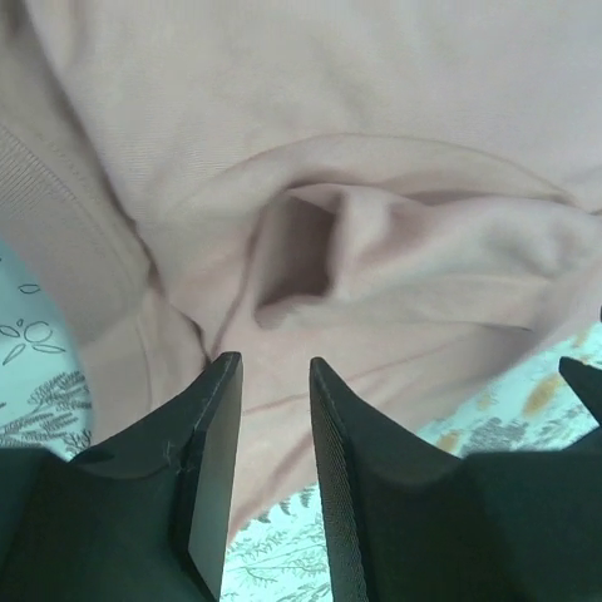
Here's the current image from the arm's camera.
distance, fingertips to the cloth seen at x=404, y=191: 4.1 in.
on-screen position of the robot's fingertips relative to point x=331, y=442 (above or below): Above.
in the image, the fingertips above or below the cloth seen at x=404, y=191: Below.
